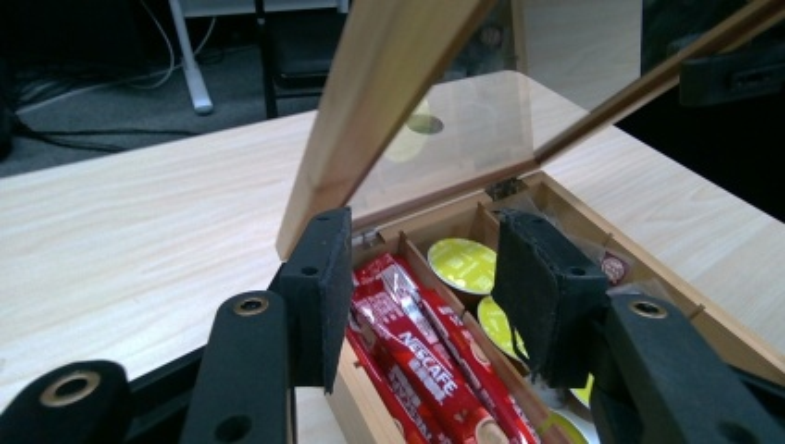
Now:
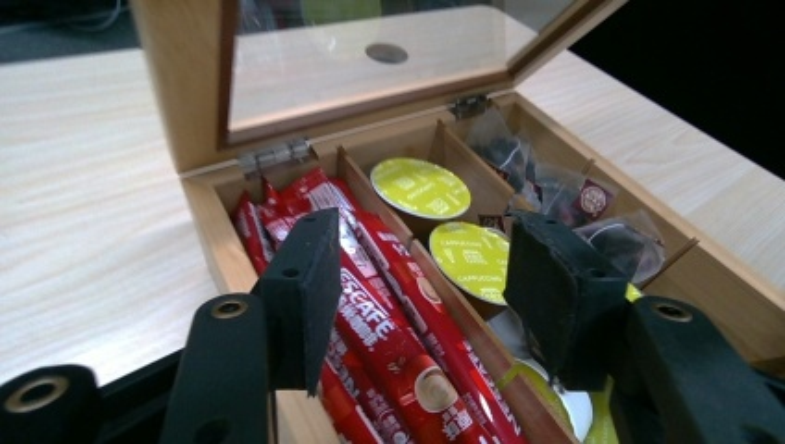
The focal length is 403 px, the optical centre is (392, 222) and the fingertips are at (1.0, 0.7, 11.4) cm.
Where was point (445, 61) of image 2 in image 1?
[482, 155]
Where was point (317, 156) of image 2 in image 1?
[384, 240]
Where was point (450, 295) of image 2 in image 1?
[496, 357]
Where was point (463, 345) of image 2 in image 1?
[509, 398]
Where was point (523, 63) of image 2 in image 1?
[550, 152]
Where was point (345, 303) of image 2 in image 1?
[419, 367]
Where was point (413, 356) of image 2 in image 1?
[473, 408]
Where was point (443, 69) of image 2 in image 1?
[481, 161]
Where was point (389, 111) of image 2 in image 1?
[439, 199]
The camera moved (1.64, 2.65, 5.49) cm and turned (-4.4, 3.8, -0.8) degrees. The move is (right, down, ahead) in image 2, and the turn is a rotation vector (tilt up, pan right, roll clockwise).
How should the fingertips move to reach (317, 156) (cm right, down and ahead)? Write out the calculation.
In image 1: (384, 240)
Lens distortion: small
Corrected for the turn = (384, 240) rotated by (4.4, -3.8, 0.8) degrees = (357, 209)
Shift in y = 209 − 156 = 53 px
Pixels from centre = 209 − 222 = -13 px
Depth = (focal length × move down − pixels from centre × move ahead) ÷ shift = (403 × 2.65 − (-13) × 5.49) ÷ 53 = (1067.95 − (-71.37)) ÷ 53 = 1139.32 ÷ 53 = 21.5 cm
Right of the camera = (x − centre x) × depth ÷ focal length = (317 − 392) × 21.5 ÷ 403 = -4.0 cm
Down from the camera = (y − centre y) × depth ÷ focal length = (156 − 222) × 21.5 ÷ 403 = -3.5 cm
Offset = (right, down, depth) − fingertips = (-4.0, -3.5, 21.5) − (1.0, 0.7, 11.4) = (-5.0, -4.2, 10.1) cm
If I closed now, would that point be between the fingertips? no
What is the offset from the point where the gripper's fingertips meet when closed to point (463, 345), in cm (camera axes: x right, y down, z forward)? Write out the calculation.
In image 1: (509, 398)
Lens distortion: small, but the parallax is too slight for a reliable depth
Estimated depth ≈ 16.0 cm
Right of the camera = (x − centre x) × depth ÷ focal length = (463 − 392) × 16.0 ÷ 403 = 2.8 cm
Down from the camera = (y − centre y) × depth ÷ focal length = (345 − 222) × 16.0 ÷ 403 = 4.9 cm
Offset = (right, down, depth) − fingertips = (2.8, 4.9, 16.0) − (1.0, 0.7, 11.4) = (1.8, 4.2, 4.6) cm
If I closed now, would that point be between the fingertips? no
